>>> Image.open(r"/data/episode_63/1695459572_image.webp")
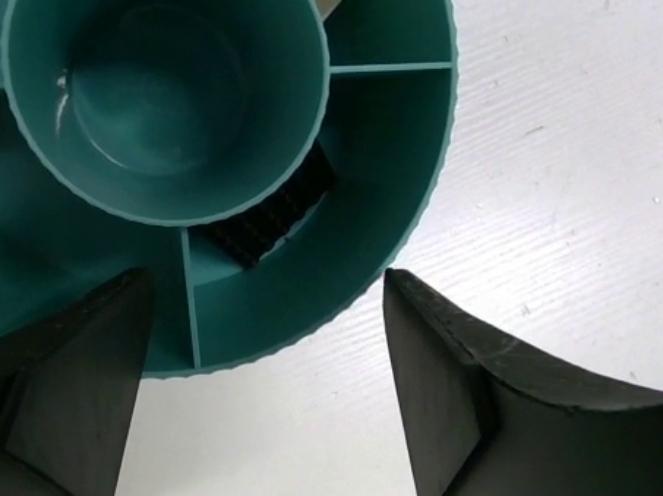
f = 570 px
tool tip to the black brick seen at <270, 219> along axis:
47 mm
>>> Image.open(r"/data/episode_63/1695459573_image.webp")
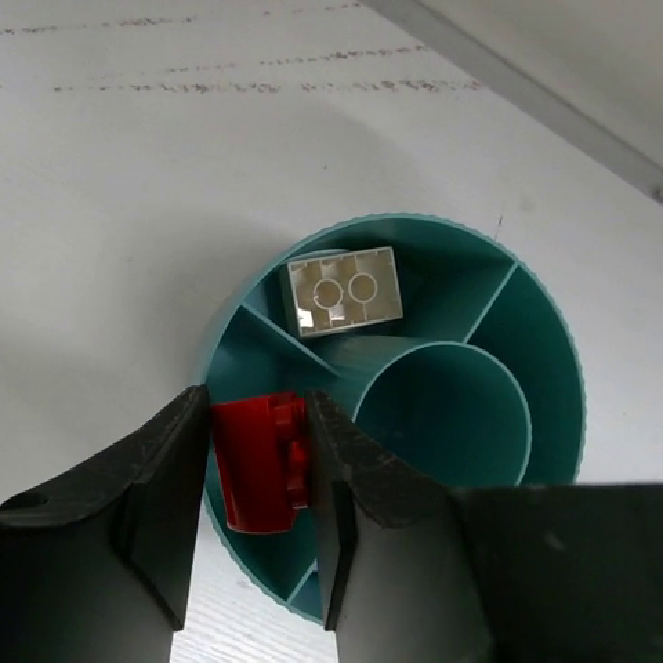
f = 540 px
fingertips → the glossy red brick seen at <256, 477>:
21 mm
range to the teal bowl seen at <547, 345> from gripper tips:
132 mm
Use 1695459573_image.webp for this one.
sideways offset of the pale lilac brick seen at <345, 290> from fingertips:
37 mm right
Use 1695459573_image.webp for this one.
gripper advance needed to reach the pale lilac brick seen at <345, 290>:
82 mm
